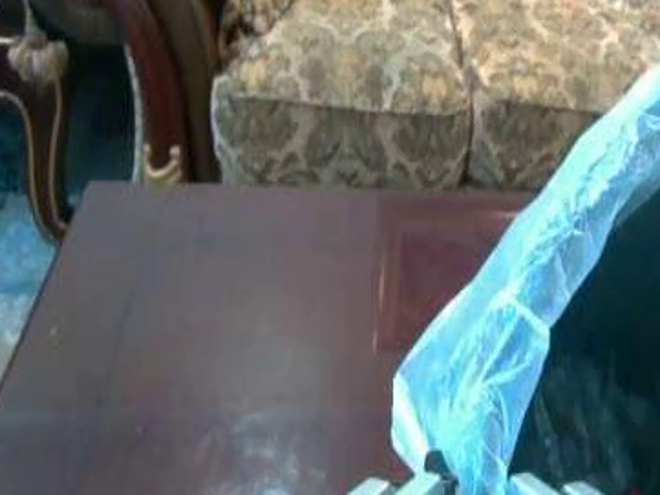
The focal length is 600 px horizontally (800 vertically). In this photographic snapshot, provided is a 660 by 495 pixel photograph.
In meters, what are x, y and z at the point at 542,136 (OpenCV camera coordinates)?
(0.446, -0.178, 1.203)

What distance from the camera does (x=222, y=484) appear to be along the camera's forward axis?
0.561 m

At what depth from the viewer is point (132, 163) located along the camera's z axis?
1.463 metres

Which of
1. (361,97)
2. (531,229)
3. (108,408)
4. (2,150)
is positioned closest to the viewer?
(531,229)

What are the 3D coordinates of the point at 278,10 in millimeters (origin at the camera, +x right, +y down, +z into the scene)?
(-103, -384, 1328)

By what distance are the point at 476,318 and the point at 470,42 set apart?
1212 millimetres

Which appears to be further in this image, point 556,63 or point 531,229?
point 556,63

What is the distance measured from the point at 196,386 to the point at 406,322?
234 mm

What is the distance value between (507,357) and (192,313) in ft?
1.873

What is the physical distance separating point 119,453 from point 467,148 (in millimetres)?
860

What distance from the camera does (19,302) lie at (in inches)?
56.99

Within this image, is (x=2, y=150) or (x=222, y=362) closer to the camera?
(x=222, y=362)

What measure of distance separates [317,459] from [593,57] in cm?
102.6

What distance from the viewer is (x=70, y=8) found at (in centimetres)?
119.4

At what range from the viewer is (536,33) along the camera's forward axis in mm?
1338

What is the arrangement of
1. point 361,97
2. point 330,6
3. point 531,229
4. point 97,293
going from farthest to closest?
point 330,6
point 361,97
point 97,293
point 531,229

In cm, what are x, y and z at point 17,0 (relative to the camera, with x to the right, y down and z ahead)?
(-58.6, -35.4, 126.6)

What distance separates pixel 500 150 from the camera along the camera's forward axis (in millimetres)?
1225

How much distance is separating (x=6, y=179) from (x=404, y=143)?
1.065 meters

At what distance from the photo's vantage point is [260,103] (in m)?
1.218

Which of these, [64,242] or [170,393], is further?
[64,242]

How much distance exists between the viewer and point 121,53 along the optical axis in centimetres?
129.1

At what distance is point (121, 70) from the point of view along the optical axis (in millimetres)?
1325
